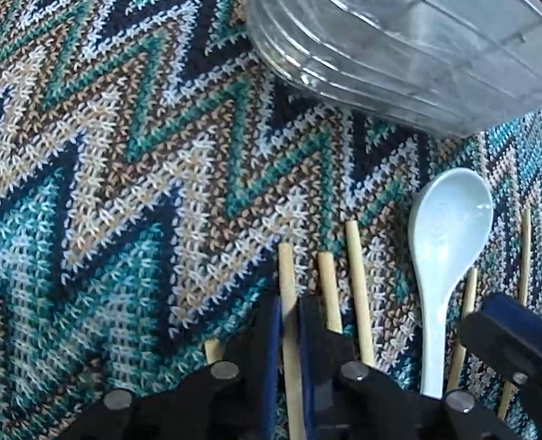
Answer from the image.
Is it point (329, 64) or point (504, 7) that's closer to the camera? Use a full sentence.
Of point (504, 7) and point (329, 64), the one nearer the lens is point (504, 7).
Can you measure the zigzag knitted mat @ (71, 127) to point (222, 147)? Use a full sentence.
The distance separating the zigzag knitted mat @ (71, 127) and point (222, 147) is roughly 2.3 inches.
how far away is the zigzag knitted mat @ (71, 127) from the camera in this shot
Use a full sentence.
The camera depth at the zigzag knitted mat @ (71, 127) is 4.2 inches.
Find the distance between point (182, 54) and the camera. Use a full sentence.
Measured from the camera, point (182, 54) is 4.9 inches away.
Give the depth of point (222, 147) relative to the camera. Use a full sentence.
Measured from the camera, point (222, 147) is 4.9 inches away.
Could you tell me how far apart point (182, 54) and point (260, 40) really are? Use a full sentence.
The vector from point (182, 54) to point (260, 40) has a length of 1.3 inches.
depth from camera for point (276, 40)
Use a full sentence.
The z-distance from the camera to point (276, 40) is 4.6 inches.
how far point (504, 7) from point (329, 64)
Use a full sentence.
The 3D distance between point (504, 7) and point (329, 64) comes to 2.6 inches.
